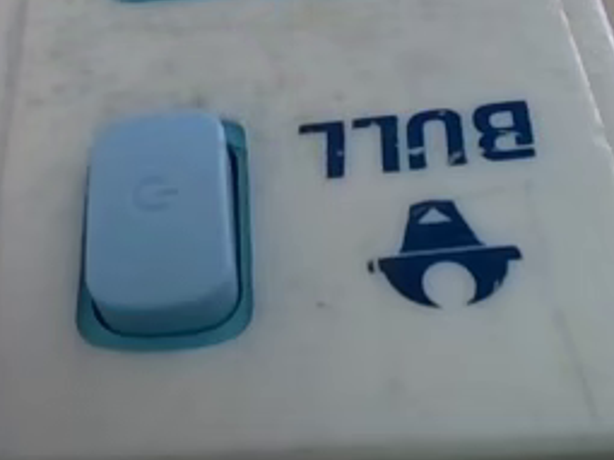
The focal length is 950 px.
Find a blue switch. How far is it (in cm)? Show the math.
Location: (162, 263)
Endpoints: (85, 223), (234, 223)
Size in the image = 234 - 85 = 149 px
Actual size: about 1.1 cm
Depth = focal length * actual size / size in the image = 950 * 1.1 / 149 = 7.0 cm
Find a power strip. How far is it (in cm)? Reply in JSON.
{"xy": [328, 290], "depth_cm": 6.8}
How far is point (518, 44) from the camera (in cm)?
7.7
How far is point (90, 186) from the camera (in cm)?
7.1
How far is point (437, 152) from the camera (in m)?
0.073
